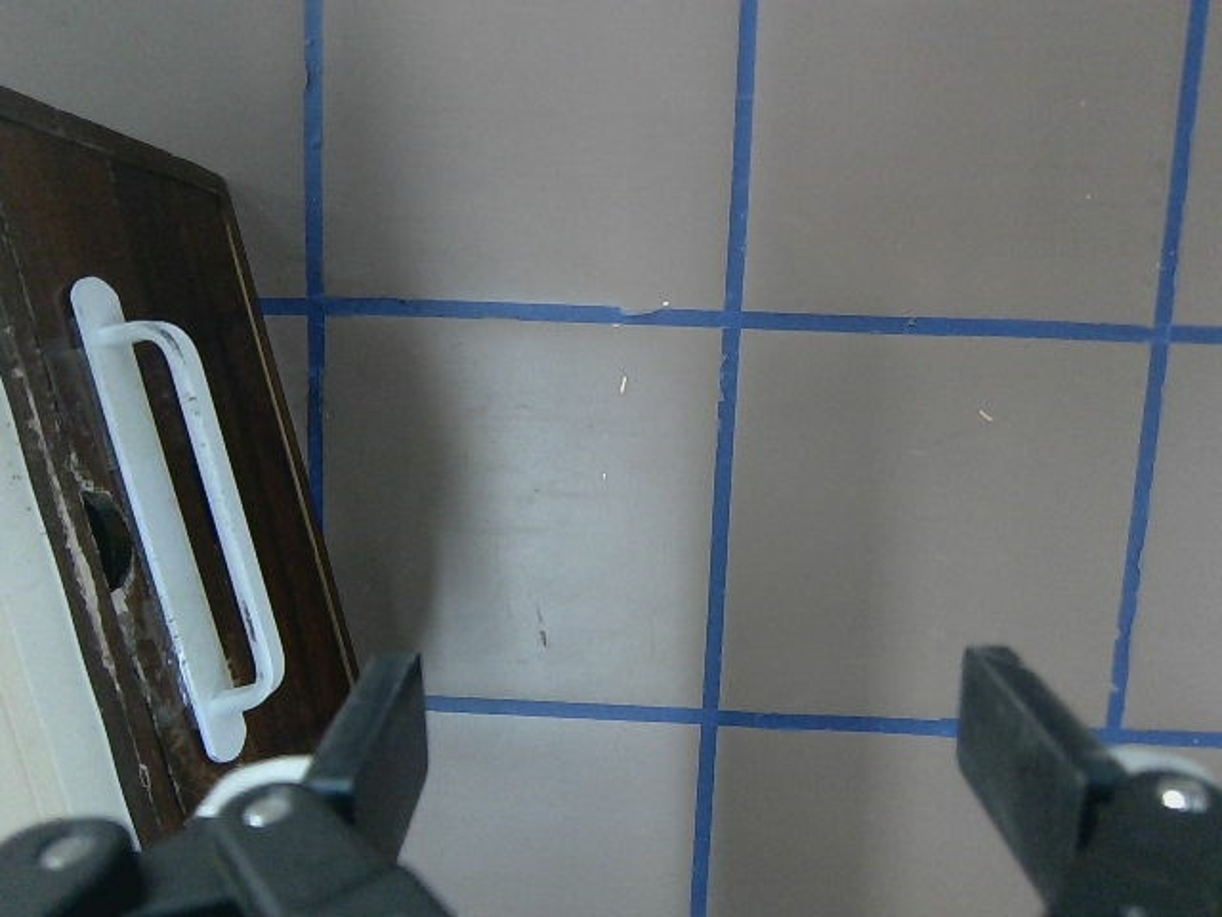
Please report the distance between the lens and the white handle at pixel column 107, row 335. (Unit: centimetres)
Maybe 34.7 cm.
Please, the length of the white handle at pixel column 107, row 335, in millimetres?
Maybe 163 mm.
